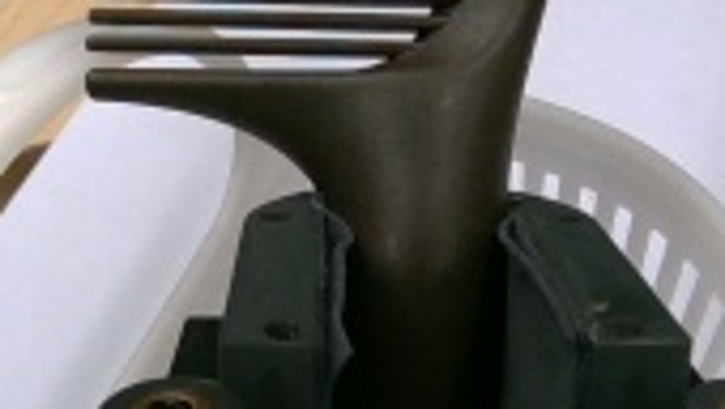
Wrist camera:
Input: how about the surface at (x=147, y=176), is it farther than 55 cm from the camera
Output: No.
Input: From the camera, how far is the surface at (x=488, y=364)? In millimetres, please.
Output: 101 mm.
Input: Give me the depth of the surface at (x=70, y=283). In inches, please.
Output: 10.5 in.
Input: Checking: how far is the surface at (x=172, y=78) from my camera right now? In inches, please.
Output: 3.9 in.
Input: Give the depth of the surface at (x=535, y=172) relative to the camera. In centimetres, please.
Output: 16.5 cm.
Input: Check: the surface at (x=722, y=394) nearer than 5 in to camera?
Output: Yes.
